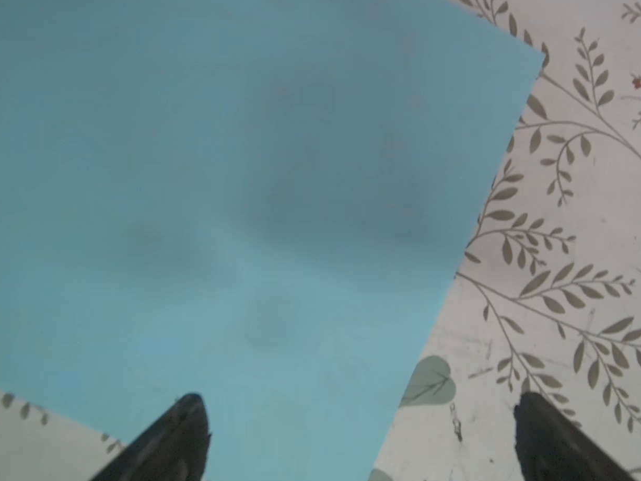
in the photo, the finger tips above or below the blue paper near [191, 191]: below
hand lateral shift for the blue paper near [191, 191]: left by 64 mm
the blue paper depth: 133 mm
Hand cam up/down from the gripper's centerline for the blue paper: up
